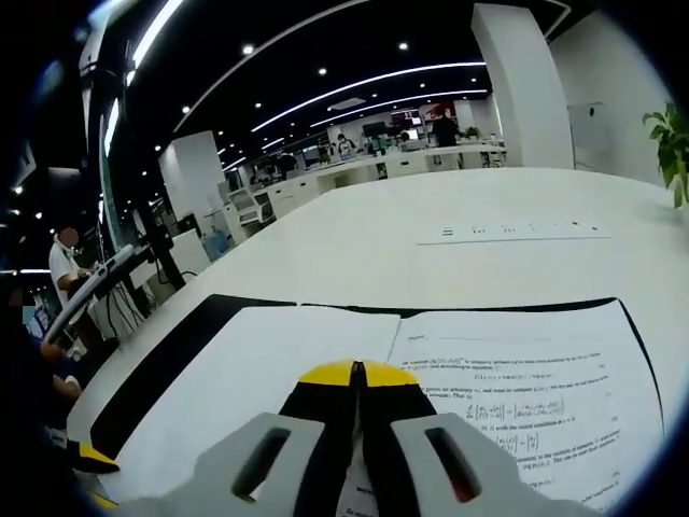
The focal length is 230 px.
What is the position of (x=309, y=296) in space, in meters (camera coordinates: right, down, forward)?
(-0.045, 0.033, 0.228)

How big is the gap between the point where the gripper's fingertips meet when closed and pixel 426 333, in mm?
47

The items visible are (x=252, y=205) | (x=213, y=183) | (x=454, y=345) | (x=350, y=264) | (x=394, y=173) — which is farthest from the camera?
(x=213, y=183)

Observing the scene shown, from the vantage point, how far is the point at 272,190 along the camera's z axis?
8.360 feet

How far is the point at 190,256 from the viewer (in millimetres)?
1521

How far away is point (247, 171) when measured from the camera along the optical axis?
193.77 inches

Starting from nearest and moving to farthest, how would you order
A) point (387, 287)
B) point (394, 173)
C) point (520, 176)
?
point (387, 287) → point (520, 176) → point (394, 173)

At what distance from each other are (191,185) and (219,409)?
4.616 meters

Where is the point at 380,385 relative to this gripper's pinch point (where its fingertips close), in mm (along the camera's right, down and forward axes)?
(7, -14, -45)

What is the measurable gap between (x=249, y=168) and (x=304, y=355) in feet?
19.563

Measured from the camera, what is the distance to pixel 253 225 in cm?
303.0

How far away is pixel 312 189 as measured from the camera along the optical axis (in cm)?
235.1

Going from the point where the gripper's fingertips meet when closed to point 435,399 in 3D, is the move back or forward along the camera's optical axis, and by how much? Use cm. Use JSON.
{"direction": "back", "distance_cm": 3.3}

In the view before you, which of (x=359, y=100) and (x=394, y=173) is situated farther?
(x=359, y=100)

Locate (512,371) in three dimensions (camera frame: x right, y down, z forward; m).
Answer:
(0.084, 0.056, 0.088)

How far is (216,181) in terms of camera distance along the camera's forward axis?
3.785 meters

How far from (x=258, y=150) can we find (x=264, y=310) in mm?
6220

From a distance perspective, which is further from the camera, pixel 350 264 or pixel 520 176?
pixel 520 176

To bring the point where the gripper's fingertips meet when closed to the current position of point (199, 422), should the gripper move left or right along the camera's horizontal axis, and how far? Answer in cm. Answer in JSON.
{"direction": "left", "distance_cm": 11.3}

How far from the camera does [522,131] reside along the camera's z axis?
5.023 feet

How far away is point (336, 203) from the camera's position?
63.1 centimetres

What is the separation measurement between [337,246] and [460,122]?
683.8 cm

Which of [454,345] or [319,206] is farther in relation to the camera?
[319,206]

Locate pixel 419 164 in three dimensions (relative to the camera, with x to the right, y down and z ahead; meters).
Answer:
(0.603, -0.914, 1.879)

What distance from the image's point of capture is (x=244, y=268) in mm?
358

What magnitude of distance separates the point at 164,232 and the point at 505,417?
0.607m

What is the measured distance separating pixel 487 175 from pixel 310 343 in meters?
0.679
